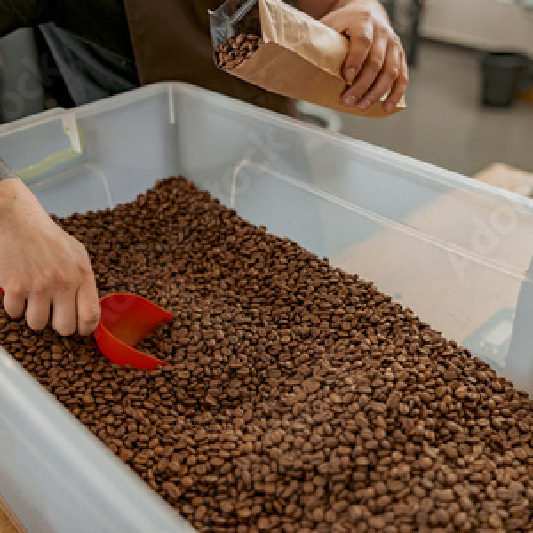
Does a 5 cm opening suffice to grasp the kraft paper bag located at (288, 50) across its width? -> no
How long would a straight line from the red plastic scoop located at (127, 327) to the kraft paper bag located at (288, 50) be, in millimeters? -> Around 312 mm, point to point.
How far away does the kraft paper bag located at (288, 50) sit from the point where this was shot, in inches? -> I'd estimate 32.9 in.
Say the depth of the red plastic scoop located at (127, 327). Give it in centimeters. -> 87.9 cm from the camera.
